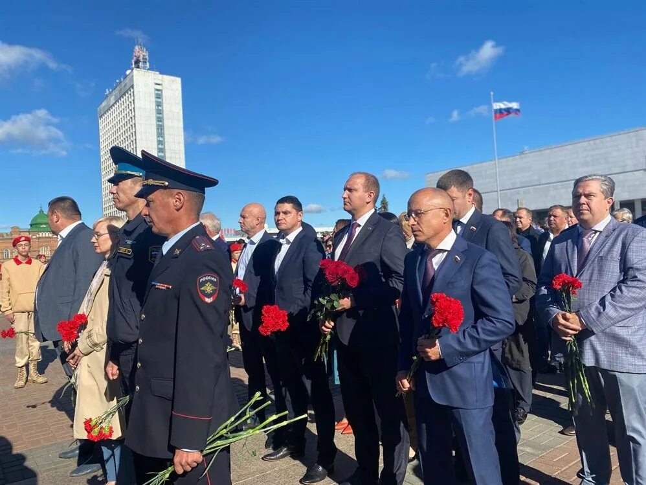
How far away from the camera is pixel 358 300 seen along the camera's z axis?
144 inches

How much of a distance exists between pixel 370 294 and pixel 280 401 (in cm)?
205

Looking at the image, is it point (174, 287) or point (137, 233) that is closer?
point (174, 287)

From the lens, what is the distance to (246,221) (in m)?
5.77

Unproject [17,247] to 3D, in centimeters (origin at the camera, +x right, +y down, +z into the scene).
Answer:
(-534, 9, 830)

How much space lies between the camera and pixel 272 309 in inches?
163

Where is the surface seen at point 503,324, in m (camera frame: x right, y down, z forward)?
(1.04, 0.47, 2.72)

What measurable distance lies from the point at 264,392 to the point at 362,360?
2.47 m

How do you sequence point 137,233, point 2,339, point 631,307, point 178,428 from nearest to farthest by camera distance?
point 178,428, point 631,307, point 137,233, point 2,339

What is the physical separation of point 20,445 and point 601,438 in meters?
5.92

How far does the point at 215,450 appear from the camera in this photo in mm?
2494

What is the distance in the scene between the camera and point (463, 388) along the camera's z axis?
108 inches

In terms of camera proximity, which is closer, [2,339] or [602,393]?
[602,393]

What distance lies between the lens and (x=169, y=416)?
2410mm

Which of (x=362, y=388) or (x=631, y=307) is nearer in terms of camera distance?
(x=631, y=307)

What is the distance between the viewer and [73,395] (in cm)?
432

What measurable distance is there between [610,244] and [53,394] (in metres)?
8.03

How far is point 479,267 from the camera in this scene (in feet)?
9.36

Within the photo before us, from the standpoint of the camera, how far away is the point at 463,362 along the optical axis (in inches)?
109

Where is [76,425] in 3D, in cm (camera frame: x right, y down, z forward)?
(-208, 155, 401)

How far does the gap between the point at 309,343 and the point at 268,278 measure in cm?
109

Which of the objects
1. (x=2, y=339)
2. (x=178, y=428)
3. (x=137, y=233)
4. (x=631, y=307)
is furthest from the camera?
(x=2, y=339)

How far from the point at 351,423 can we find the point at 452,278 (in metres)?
1.67
